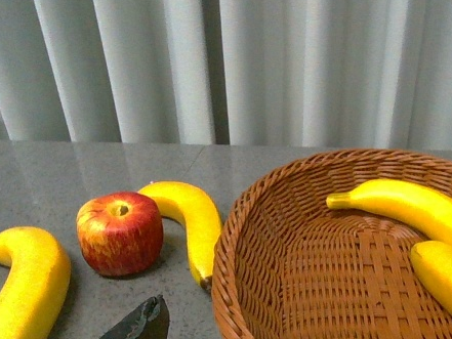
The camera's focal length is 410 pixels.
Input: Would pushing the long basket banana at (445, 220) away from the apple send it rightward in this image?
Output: yes
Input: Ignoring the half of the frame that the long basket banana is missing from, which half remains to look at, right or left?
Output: right
